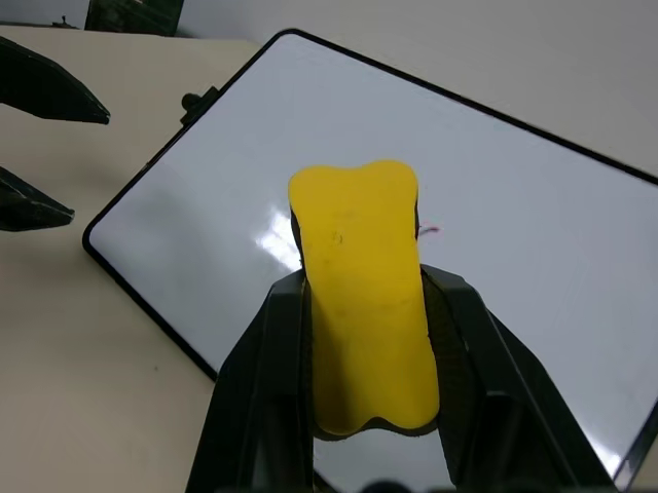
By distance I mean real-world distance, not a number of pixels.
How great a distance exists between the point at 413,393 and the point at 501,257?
0.129 metres

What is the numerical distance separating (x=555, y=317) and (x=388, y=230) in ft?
0.398

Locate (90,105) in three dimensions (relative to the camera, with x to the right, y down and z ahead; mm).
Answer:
(-113, -68, 195)

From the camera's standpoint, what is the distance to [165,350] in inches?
7.74

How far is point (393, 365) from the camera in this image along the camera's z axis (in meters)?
0.082

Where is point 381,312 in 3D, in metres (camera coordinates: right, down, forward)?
(0.012, 0.014, 0.086)

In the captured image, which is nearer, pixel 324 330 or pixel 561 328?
pixel 324 330

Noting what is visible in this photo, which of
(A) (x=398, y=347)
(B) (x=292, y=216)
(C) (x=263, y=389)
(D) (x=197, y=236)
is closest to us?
(C) (x=263, y=389)

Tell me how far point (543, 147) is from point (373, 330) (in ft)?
0.575

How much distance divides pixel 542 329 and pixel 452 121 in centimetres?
11.8

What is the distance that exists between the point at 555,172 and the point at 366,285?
16.2 cm

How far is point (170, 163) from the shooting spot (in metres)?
0.244

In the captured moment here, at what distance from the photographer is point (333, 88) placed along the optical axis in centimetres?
24.6

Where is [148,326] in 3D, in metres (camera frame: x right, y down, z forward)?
(-0.089, 0.041, 0.204)

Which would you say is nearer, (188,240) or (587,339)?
(587,339)

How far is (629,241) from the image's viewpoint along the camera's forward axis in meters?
0.182

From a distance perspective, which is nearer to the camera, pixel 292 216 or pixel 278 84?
pixel 292 216

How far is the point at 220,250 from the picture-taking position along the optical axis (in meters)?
0.215

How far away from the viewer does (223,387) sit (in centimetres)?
6.4

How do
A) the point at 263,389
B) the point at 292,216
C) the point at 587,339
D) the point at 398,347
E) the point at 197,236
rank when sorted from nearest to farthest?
the point at 263,389, the point at 398,347, the point at 292,216, the point at 587,339, the point at 197,236

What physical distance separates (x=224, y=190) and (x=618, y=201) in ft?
0.656

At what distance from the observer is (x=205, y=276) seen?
21.0 centimetres

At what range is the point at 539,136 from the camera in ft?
0.699
